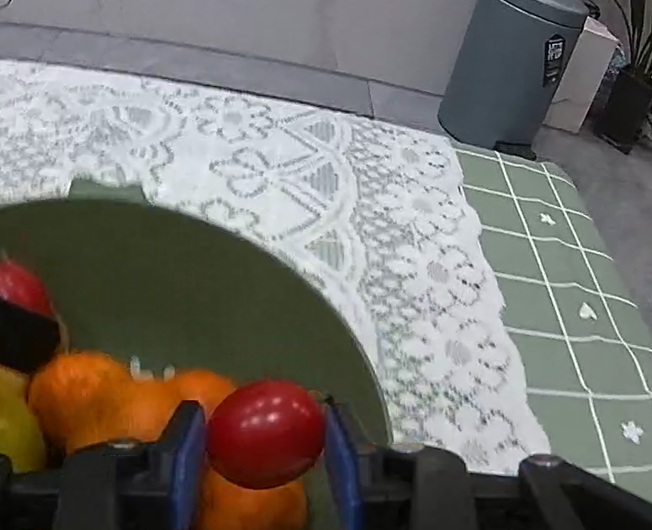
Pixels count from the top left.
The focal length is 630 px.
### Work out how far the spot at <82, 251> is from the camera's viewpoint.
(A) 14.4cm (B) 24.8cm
(B) 24.8cm

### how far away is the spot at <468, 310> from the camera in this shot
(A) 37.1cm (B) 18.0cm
(A) 37.1cm

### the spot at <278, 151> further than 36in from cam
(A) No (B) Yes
(A) No

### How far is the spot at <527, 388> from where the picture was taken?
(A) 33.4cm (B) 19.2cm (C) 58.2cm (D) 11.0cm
(A) 33.4cm

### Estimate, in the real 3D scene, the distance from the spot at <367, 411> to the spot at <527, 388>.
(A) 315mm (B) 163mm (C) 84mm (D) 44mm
(B) 163mm

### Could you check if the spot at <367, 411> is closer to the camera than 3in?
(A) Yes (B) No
(B) No

